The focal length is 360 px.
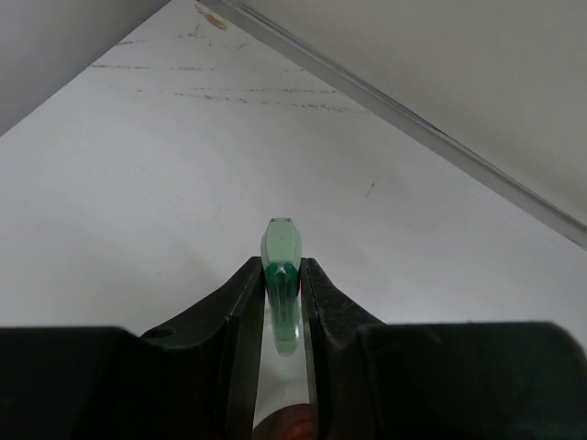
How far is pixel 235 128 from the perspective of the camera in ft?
1.08

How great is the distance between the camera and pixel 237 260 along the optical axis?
0.949 feet

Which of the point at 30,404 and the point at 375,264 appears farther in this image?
the point at 375,264

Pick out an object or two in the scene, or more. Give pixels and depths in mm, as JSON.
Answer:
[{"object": "small pink-and-green block", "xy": [277, 248], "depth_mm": 133}]

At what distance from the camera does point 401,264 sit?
290mm

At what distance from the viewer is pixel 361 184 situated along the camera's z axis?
313mm

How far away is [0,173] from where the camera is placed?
1.026ft

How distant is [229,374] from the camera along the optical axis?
0.07 meters

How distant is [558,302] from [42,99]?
508 millimetres

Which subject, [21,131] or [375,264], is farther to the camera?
[21,131]

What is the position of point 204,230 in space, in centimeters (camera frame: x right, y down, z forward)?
(-7.5, 0.4, 29.8)

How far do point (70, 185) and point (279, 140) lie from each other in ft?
0.61

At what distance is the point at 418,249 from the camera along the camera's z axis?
29.4 cm

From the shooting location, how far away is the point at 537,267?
11.43 inches

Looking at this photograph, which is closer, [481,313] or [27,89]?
[481,313]

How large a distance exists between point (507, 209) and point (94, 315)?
0.35m

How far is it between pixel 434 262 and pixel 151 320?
0.23m

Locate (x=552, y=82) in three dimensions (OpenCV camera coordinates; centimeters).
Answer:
(17.1, -9.5, 23.7)
